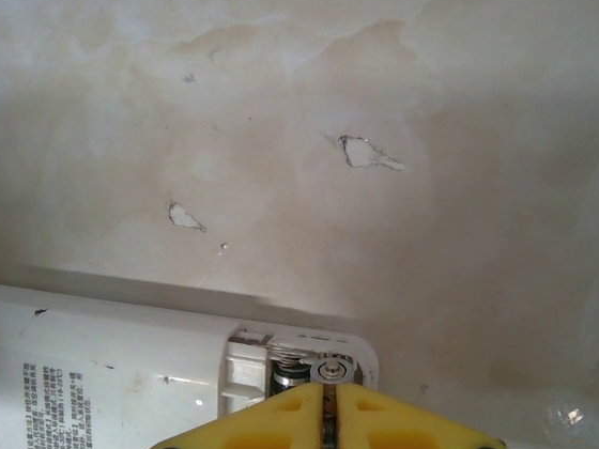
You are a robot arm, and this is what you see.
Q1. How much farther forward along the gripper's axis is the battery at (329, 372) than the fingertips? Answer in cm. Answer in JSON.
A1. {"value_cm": 0.5}

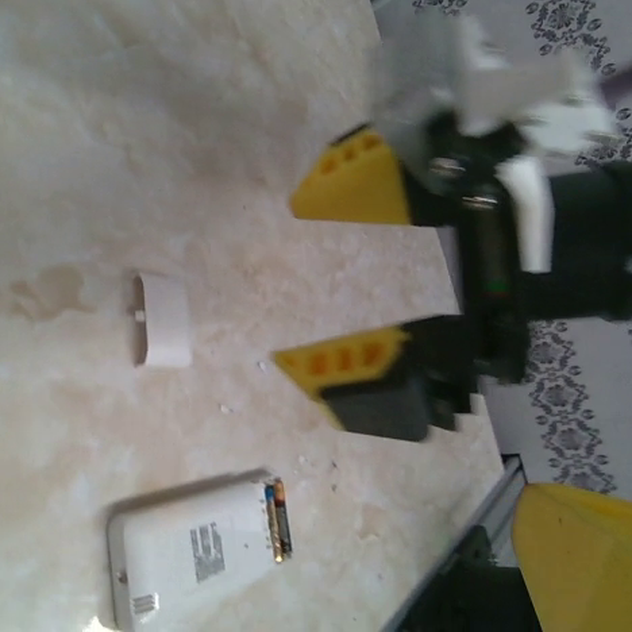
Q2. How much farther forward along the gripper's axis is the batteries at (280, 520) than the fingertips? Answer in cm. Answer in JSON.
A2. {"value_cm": 16.6}

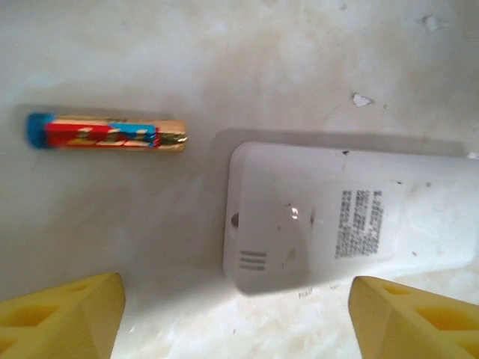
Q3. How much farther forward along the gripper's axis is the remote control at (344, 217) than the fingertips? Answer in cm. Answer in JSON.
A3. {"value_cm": 2.2}

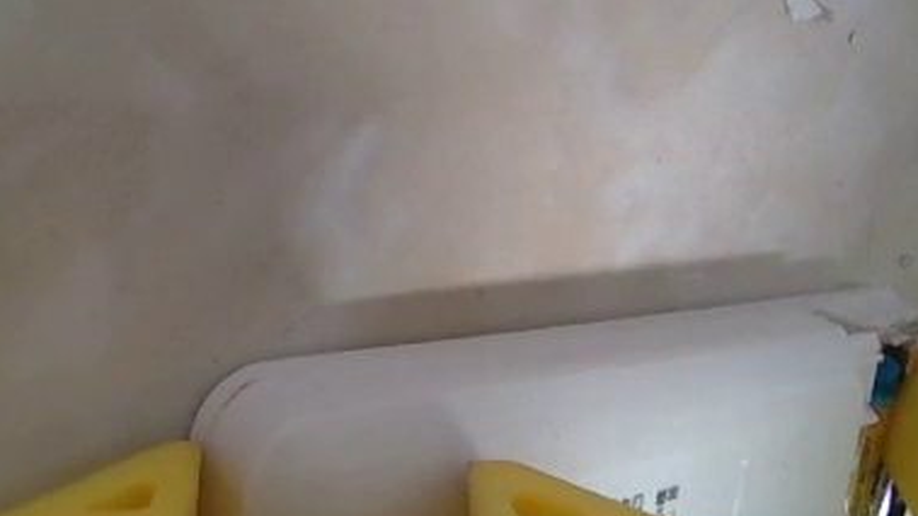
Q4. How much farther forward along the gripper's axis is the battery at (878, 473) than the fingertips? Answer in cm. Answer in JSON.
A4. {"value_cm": 3.7}

